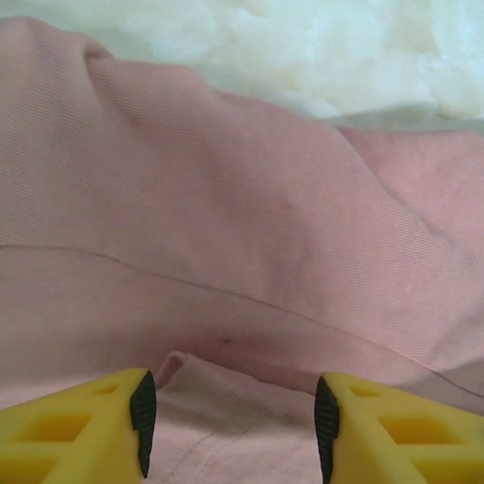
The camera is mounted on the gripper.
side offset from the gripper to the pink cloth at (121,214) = 0.03 metres to the left.
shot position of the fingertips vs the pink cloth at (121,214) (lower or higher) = Lower.
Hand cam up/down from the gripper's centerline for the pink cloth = Up.
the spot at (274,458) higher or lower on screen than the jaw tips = Lower.
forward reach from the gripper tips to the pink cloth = 0.03 metres.
